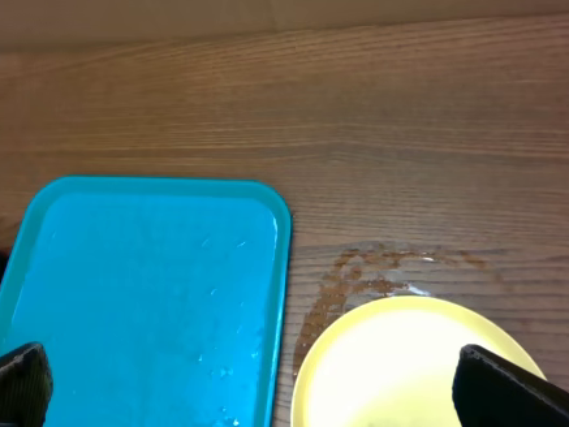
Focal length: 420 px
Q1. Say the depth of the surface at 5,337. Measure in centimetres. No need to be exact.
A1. 42

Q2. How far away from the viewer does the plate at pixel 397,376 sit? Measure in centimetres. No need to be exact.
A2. 34

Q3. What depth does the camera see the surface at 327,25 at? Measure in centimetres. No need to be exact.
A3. 50

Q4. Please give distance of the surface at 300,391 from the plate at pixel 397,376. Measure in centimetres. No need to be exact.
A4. 8

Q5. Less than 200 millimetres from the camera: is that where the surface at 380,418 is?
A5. no

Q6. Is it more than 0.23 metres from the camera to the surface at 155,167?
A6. yes

